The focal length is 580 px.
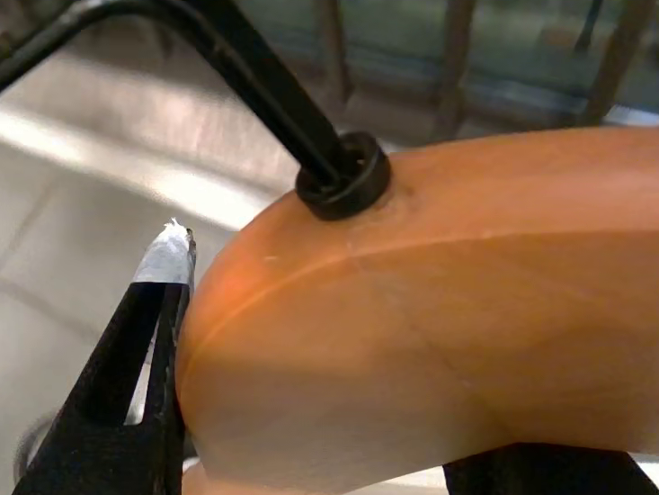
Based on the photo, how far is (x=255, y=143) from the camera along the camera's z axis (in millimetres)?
741

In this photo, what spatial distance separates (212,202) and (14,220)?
0.481m

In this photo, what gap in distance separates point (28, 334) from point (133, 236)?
256 mm

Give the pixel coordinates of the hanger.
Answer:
[486,302]

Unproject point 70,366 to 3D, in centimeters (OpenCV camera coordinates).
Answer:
(-43.8, 20.1, 93.0)

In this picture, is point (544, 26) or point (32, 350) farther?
point (32, 350)

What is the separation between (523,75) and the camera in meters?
0.599

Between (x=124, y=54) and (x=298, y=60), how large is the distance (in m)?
0.274

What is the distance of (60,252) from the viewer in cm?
103.8

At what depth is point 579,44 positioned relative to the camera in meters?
0.546

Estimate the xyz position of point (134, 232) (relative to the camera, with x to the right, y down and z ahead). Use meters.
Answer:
(-0.360, -0.028, 1.036)

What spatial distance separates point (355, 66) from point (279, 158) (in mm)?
142

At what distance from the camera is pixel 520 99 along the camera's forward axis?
2.039ft

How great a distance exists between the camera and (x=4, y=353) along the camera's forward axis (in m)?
0.960

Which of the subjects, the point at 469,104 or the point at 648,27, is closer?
the point at 648,27

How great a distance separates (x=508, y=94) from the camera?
62.4 cm

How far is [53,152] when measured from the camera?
1.097 meters

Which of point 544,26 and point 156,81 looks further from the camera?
point 156,81
